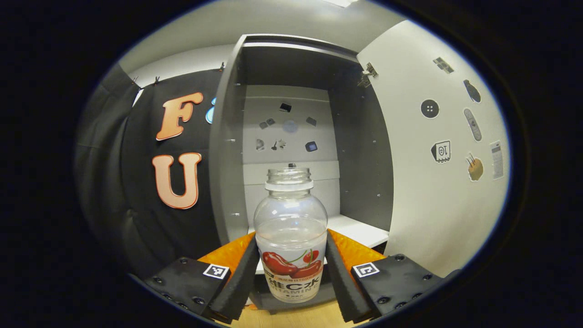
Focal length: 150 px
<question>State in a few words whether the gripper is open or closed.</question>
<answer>Partly open, around the bottle</answer>
<question>Which has more distance from the camera: the point at (190, 133) or the open grey cabinet at (362, 155)?</question>
<answer>the point at (190, 133)</answer>
<question>How far does the camera sit from the point at (205, 110)? [centimeters] A rough figure will do. Write numbers in words.</question>
<answer>sixty-three centimetres</answer>
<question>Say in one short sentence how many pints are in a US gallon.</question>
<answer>There are eight US pints in a US gallon.</answer>
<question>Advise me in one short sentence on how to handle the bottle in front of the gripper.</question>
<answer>Keep it upright and grip it gently, as its top looks uncapped and its thin plastic could be squeezed in.</answer>
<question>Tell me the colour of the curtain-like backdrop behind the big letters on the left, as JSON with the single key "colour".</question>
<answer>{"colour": "black"}</answer>
